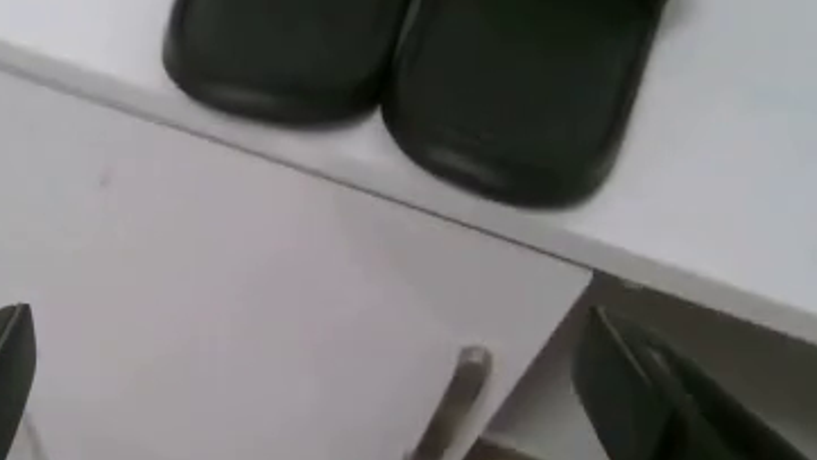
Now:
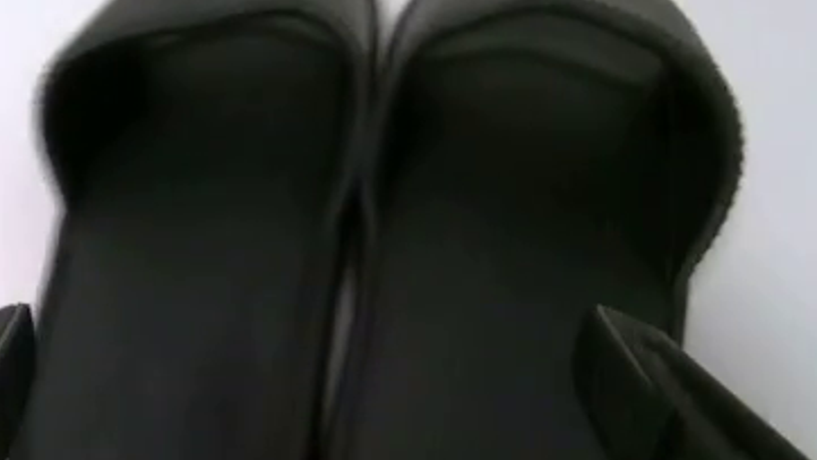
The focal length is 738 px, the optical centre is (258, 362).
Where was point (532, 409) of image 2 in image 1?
[550, 54]
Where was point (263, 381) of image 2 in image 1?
[363, 14]
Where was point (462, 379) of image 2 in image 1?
[504, 33]
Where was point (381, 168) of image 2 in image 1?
out of view
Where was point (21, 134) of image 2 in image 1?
out of view
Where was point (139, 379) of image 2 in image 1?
out of view
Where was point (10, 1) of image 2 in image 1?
out of view
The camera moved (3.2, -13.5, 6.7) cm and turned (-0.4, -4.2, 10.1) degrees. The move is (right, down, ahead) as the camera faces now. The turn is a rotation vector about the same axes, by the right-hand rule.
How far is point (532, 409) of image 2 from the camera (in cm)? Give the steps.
Same point in image 1: (550, 54)
Lens distortion: small
With the camera's turn undone = (550, 54) rotated by (0.4, 4.2, -10.1) degrees = (553, -14)
Shift in y = -14 - 409 = -423 px
Pixels from centre = -14 - 362 = -376 px
Depth = (focal length * move down - pixels from centre * move ahead) / shift = (738 * (-13.5) - (-376) * 6.7) / (-423) = (-9963 - (-2519.2)) / (-423) = -7443.8 / (-423) = 17.6 cm
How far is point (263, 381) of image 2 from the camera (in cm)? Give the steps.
Same point in image 1: (363, 14)
Lens distortion: small
With the camera's turn undone = (363, 14) rotated by (0.4, 4.2, -10.1) degrees = (355, -14)
Shift in y = -14 - 381 = -395 px
Pixels from centre = -14 - 362 = -376 px
Depth = (focal length * move down - pixels from centre * move ahead) / shift = (738 * (-13.5) - (-376) * 6.7) / (-395) = (-9963 - (-2519.2)) / (-395) = -7443.8 / (-395) = 18.8 cm
